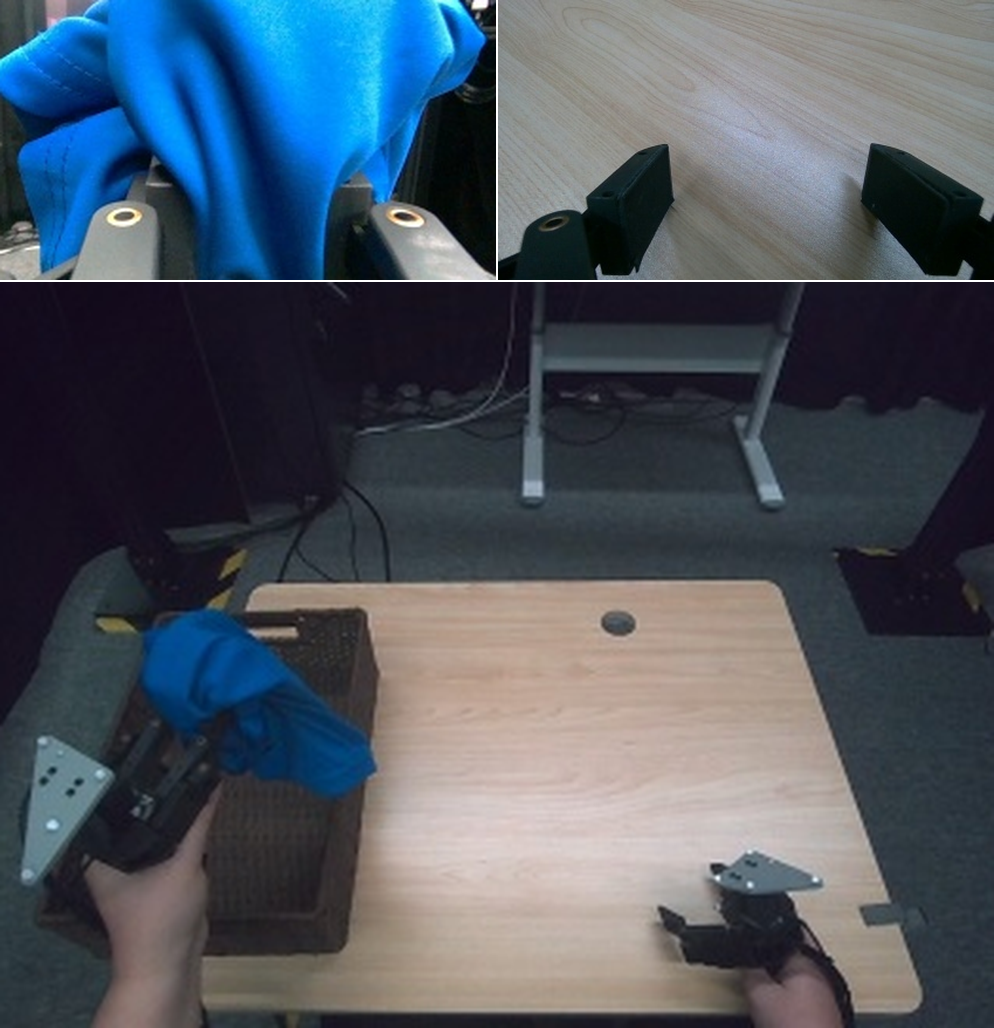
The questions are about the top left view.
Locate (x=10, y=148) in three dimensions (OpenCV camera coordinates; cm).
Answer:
(-112.0, 4.1, 181.6)

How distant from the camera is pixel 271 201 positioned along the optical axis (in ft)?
0.25

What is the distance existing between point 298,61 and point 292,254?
35mm

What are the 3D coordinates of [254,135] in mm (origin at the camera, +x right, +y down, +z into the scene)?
(1, -1, 74)

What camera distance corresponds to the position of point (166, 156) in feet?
0.26

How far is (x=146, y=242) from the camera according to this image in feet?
0.21

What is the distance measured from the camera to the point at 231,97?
0.07 metres

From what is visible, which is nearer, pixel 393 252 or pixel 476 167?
pixel 393 252

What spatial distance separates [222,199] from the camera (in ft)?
0.25

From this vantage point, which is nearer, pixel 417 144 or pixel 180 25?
pixel 180 25

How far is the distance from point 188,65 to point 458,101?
5.662ft

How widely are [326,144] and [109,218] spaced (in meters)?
0.04

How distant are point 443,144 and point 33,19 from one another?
1.78 meters

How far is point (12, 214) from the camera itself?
1897mm

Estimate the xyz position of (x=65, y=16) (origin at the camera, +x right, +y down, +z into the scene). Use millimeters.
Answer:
(-743, -505, 1583)

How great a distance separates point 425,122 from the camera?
159.8 centimetres

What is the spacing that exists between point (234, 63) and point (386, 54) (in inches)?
1.09

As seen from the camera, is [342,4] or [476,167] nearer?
[342,4]

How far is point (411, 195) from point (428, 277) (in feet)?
5.62

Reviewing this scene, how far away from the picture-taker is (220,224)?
0.08 meters

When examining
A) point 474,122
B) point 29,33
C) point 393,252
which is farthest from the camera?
point 29,33

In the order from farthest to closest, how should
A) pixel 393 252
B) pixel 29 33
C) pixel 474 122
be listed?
pixel 29 33
pixel 474 122
pixel 393 252

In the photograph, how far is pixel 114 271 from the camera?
0.06 meters
